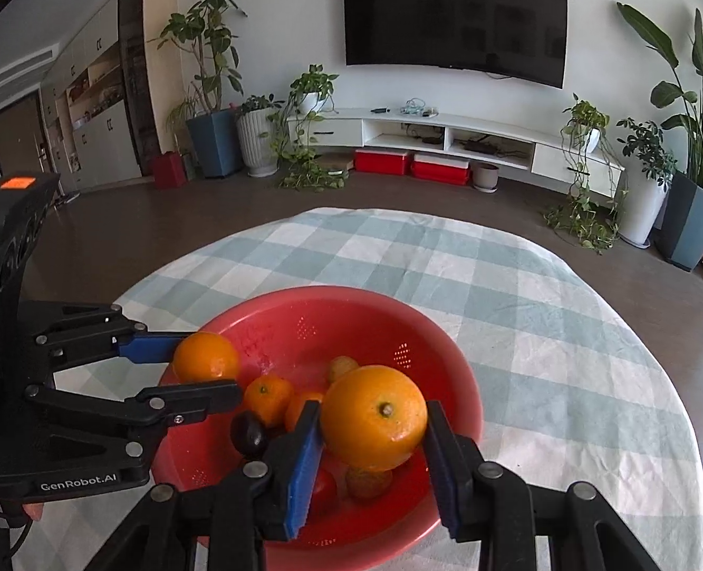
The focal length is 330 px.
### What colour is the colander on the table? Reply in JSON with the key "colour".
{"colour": "red"}

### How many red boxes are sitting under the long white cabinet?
There are two red boxes under the cabinet.

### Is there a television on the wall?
Yes, there is a television on the wall.

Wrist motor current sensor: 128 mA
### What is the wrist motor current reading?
128 mA

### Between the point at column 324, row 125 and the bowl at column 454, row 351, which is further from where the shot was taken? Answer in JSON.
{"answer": "point at column 324, row 125"}

